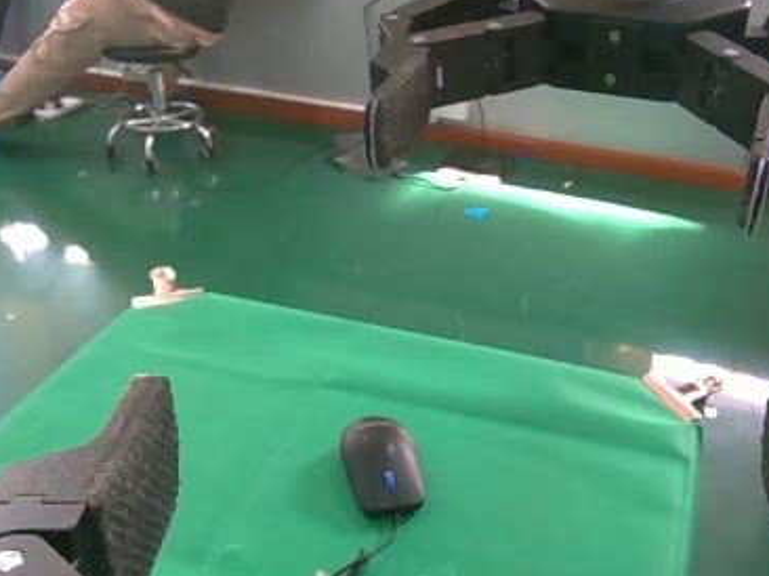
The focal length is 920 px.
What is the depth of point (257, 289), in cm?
247.6
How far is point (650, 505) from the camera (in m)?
0.726
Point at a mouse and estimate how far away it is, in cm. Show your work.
Location: (379, 453)
Edges: (347, 477), (417, 457)
Size in pixels = √((417 - 347)² + (477 - 457)²) = 73 px
Physical size ≈ 5.7 cm
Distance = focal length · physical size / size in pixels = 920 · 5.7 / 73 = 71.8 cm
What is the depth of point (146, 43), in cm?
263.0
